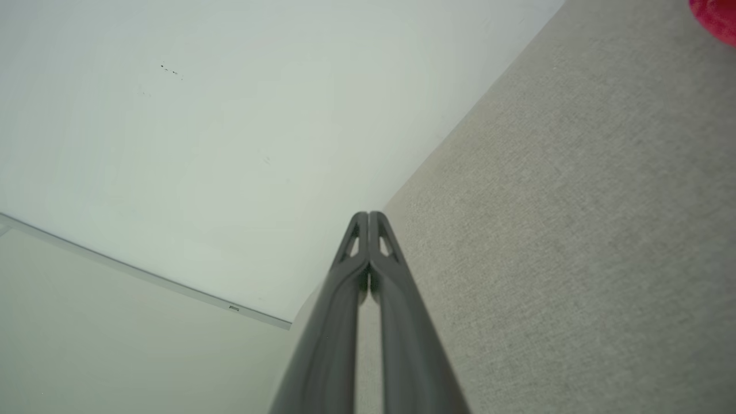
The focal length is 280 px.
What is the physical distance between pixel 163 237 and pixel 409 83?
87.5 cm

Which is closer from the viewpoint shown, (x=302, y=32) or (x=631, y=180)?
(x=631, y=180)

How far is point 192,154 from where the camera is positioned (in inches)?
27.34

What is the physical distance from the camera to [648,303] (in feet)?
0.429

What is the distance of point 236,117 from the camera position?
625 mm

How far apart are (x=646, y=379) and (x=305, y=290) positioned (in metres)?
0.952

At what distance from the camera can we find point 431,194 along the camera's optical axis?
14.51 inches

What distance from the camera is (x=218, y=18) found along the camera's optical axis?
516 millimetres

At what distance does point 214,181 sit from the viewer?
0.738 meters

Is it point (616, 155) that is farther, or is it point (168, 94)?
point (168, 94)

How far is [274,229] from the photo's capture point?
2.692ft

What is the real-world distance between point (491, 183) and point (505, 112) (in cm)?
9.2

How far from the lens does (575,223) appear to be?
0.583ft

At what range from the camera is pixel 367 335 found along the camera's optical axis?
343 mm

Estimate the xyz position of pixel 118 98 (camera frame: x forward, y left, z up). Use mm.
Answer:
(627, 572, 244)

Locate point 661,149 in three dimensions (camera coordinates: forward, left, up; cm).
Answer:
(15.2, -16.7, 3.1)

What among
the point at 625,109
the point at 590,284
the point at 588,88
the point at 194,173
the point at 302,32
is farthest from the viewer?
the point at 194,173

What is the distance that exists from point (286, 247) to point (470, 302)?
71.6 centimetres

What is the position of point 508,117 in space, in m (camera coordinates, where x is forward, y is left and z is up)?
(0.296, -0.149, 0.092)

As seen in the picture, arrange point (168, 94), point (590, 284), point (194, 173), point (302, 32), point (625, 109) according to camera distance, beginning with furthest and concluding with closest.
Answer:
point (194, 173)
point (168, 94)
point (302, 32)
point (625, 109)
point (590, 284)

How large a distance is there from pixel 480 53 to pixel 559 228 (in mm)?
445

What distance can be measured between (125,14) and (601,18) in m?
0.767

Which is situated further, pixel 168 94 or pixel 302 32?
pixel 168 94
